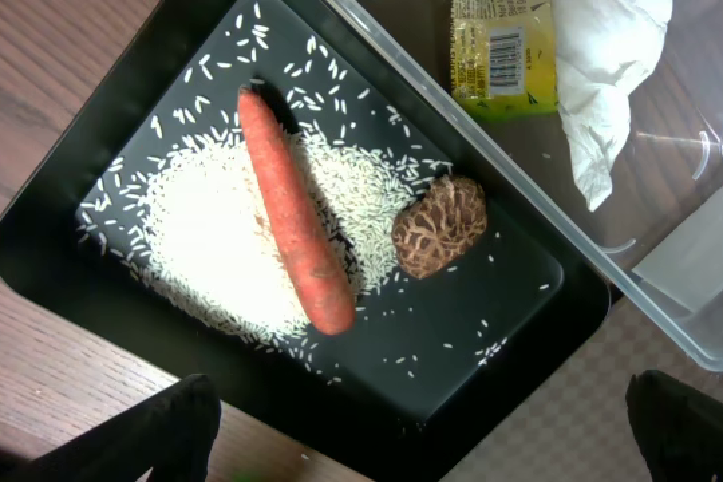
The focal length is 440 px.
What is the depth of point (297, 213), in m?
0.22
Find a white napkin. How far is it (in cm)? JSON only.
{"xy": [611, 31], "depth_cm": 21.7}
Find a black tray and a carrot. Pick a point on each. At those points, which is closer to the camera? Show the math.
Black tray: pixel (396, 423), depth: about 30.9 cm
Carrot: pixel (316, 272), depth: about 22.8 cm
Comparison: 22.8 < 30.9
Closer to the camera: carrot
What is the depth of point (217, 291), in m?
0.25
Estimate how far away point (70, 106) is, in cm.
21.0
